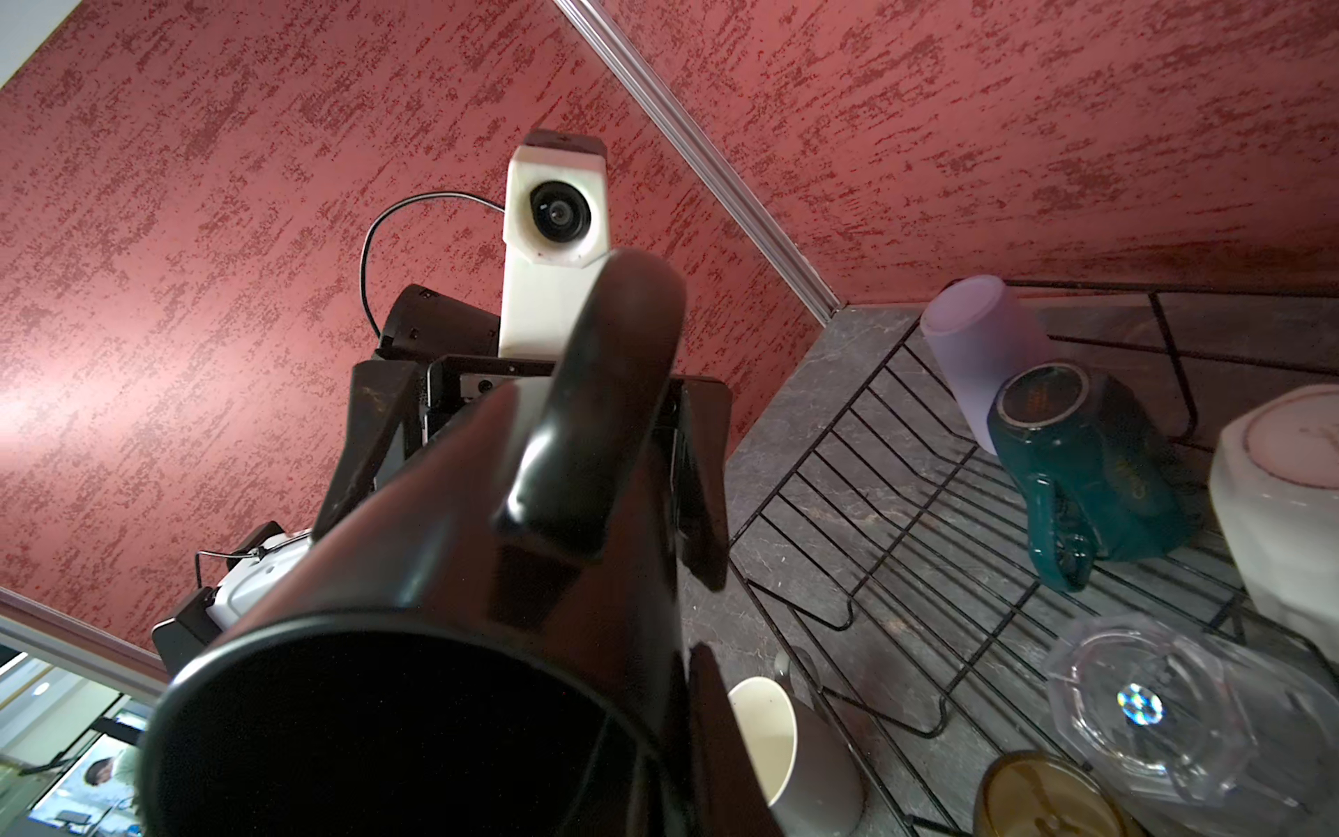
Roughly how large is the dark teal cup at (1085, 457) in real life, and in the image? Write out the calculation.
Real size ≈ 12.6 cm
Opposite edges: (1047, 362), (1128, 560)
Apparent size = √((1128 - 1047)² + (560 - 362)²) = 214 px
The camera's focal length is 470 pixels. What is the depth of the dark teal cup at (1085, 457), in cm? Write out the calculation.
Distance = focal length · real size / apparent size = 470 · 12.6 / 214 = 27.7 cm
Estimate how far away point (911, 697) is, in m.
0.37
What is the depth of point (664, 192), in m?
0.75
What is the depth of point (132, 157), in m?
0.55
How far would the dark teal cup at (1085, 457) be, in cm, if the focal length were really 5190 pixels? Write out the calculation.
Distance = focal length · real size / apparent size = 5190 · 12.6 / 214 = 305.6 cm
